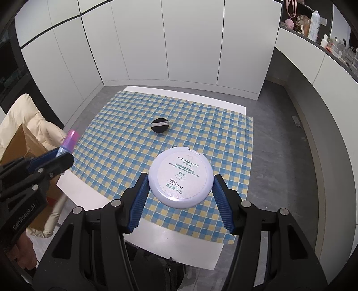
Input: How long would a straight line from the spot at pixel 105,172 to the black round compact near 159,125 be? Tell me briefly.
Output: Roughly 216 mm.
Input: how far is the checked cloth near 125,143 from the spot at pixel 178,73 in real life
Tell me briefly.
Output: Close to 1030 mm.
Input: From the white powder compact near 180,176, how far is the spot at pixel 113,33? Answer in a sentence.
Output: They're about 1452 mm apart.
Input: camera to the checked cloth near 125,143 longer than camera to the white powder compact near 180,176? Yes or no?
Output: yes
